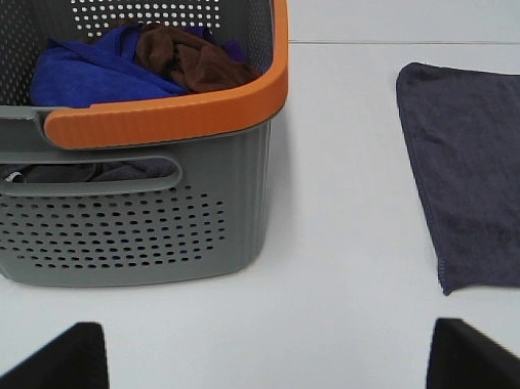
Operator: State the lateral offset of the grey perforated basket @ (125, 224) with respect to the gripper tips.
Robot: Left: 3.8 inches.
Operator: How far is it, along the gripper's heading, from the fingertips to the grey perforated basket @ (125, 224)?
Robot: Approximately 9.4 inches.
